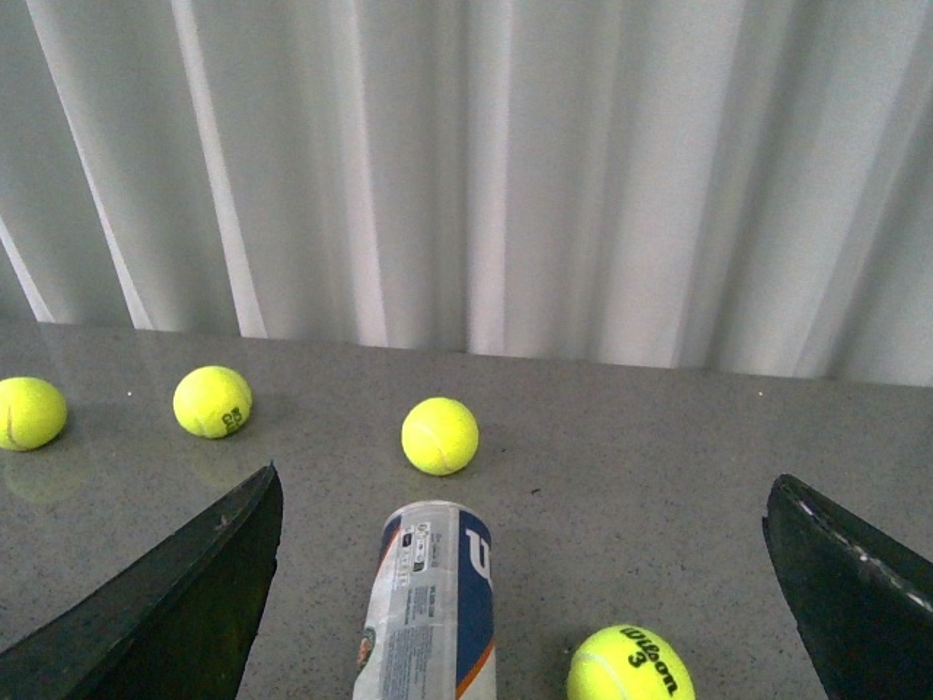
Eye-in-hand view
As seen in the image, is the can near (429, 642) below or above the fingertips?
below

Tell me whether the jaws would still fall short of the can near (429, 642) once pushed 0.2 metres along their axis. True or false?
false

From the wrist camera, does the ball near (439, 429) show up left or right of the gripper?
left

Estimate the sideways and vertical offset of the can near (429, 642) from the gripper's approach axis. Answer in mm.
left by 29 millimetres, down by 218 millimetres

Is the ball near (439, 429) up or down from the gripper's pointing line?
down

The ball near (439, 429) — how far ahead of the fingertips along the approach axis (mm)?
approximately 329 millimetres

